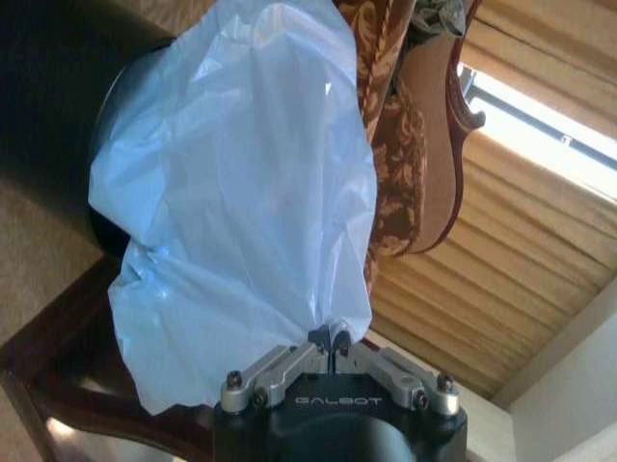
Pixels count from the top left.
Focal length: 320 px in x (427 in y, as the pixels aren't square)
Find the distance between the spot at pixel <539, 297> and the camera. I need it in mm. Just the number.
2624
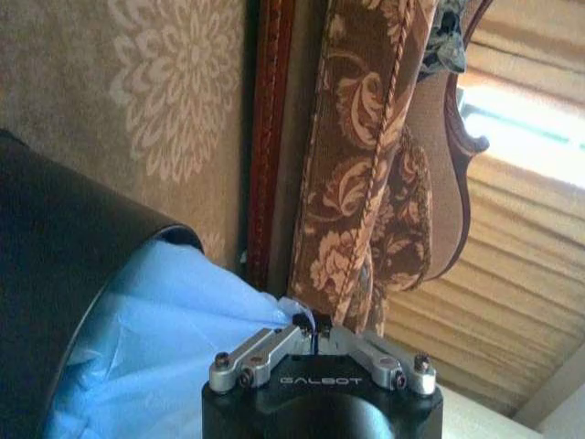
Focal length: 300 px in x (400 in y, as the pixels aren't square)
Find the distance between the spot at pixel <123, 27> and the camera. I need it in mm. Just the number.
473
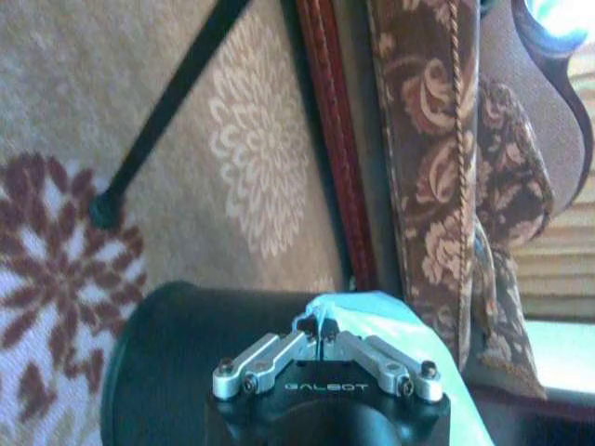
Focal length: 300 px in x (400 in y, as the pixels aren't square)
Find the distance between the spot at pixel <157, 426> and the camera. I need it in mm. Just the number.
349
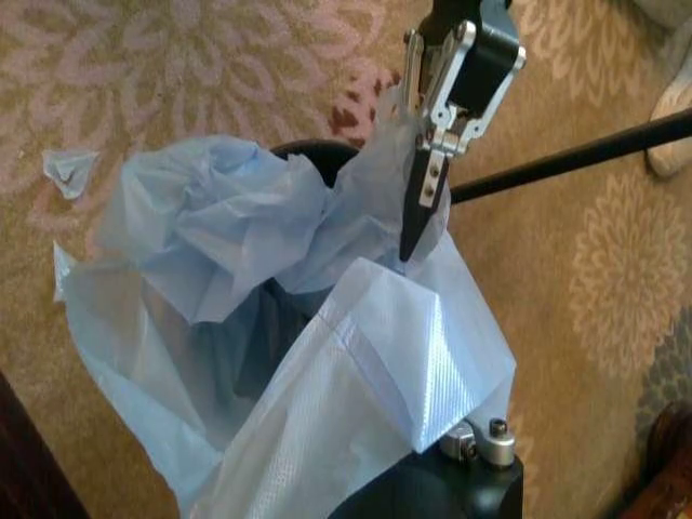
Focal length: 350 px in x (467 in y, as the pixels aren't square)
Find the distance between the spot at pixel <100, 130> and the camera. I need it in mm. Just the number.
448
